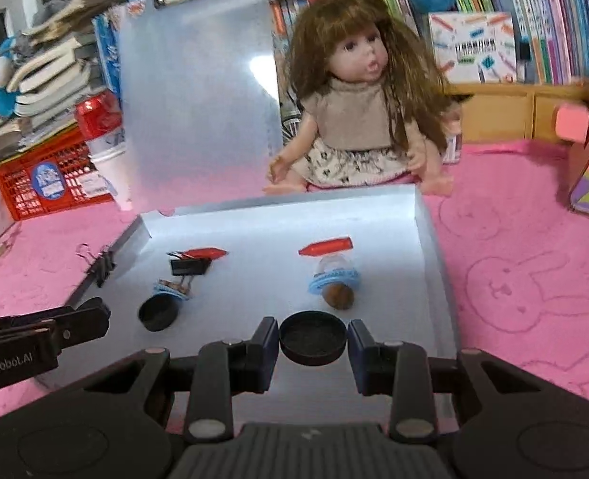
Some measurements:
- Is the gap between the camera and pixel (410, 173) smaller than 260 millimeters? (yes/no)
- No
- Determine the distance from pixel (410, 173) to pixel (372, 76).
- 120 millimeters
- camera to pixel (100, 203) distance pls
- 552 millimeters
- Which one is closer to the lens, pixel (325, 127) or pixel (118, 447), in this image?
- Pixel (118, 447)
